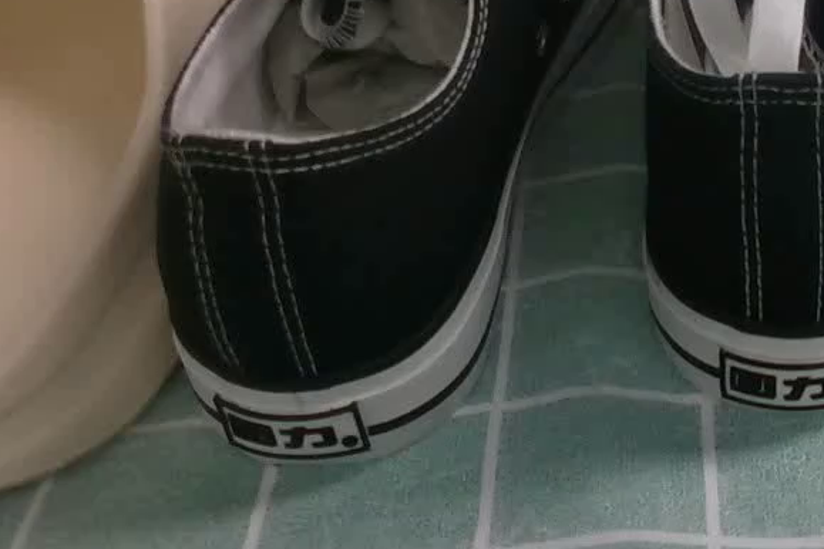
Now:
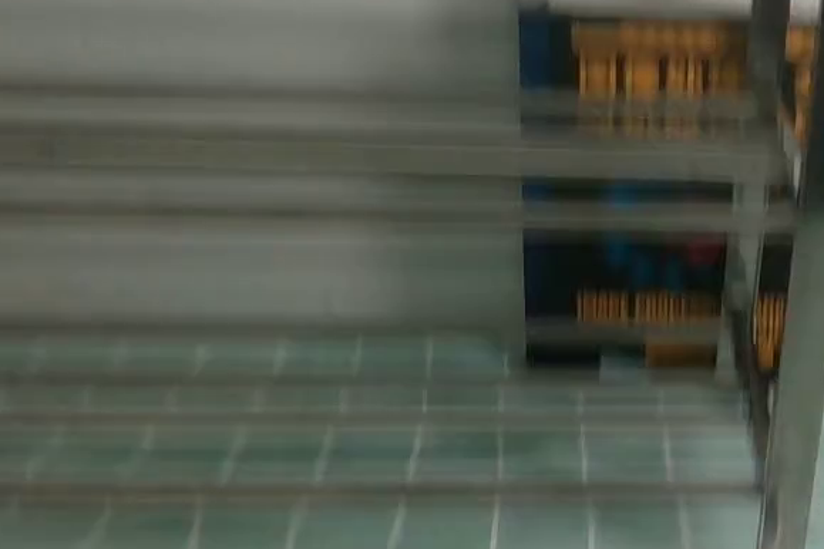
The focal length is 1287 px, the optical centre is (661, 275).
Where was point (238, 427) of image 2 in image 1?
out of view
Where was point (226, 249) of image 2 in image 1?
out of view
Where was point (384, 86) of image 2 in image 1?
out of view
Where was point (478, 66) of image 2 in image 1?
out of view
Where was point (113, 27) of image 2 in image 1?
out of view
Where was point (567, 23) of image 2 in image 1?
out of view
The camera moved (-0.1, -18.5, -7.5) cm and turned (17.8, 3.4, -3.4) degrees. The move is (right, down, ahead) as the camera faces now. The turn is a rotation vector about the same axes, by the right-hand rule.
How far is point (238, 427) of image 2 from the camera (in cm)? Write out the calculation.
Match in image 1: out of view, so can't triangulate
Depth ~ 72.6 cm
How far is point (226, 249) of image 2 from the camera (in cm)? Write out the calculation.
Match in image 1: out of view, so can't triangulate
Depth ~ 78.7 cm
